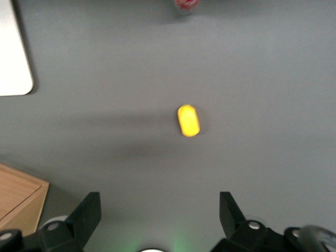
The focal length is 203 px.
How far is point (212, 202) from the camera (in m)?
0.61
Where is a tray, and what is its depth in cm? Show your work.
Location: (13, 58)
Edges: (17, 18), (17, 95)
Span in pixels = 95 − 18 = 77 px
Actual span ≈ 18.6 cm
Distance = focal length × actual span ÷ span in pixels = 203 × 18.6 ÷ 77 = 49.0 cm
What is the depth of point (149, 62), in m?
0.49
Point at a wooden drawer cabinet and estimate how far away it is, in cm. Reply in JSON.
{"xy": [18, 197], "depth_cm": 53.2}
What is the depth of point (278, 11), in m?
0.44
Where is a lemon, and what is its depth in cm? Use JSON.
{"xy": [188, 120], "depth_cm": 48.4}
